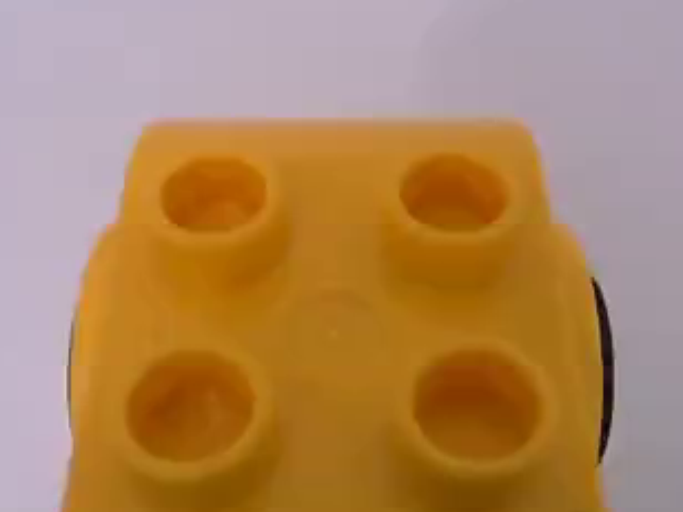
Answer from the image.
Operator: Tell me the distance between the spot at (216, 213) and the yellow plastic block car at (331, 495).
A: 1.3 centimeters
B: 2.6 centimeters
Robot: B
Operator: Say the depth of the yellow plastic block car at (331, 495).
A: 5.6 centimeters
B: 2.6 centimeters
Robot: A
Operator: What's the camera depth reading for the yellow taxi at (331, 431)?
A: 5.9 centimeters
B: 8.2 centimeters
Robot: A
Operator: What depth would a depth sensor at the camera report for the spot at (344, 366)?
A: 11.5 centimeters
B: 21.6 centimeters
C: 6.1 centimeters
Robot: C
